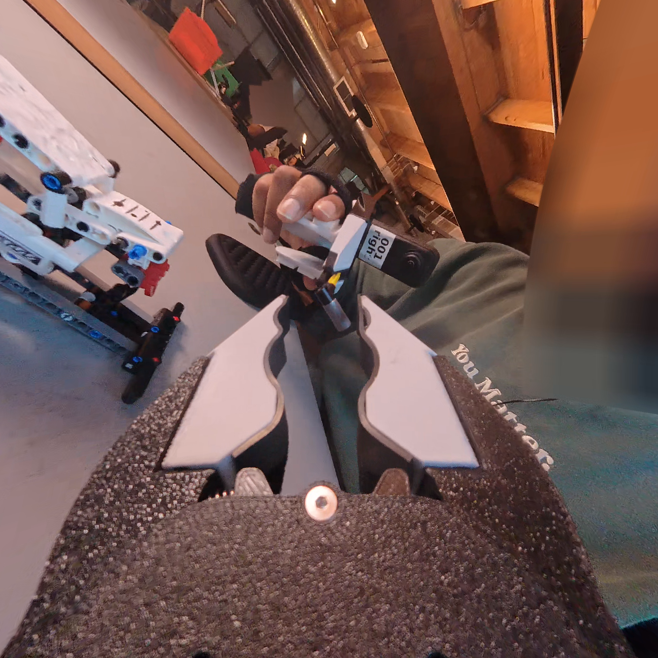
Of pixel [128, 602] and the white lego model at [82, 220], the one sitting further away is the white lego model at [82, 220].
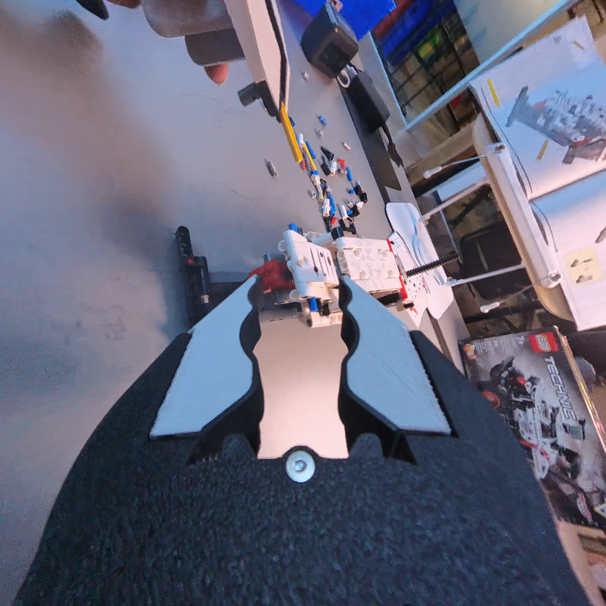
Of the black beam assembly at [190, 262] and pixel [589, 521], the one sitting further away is pixel [589, 521].
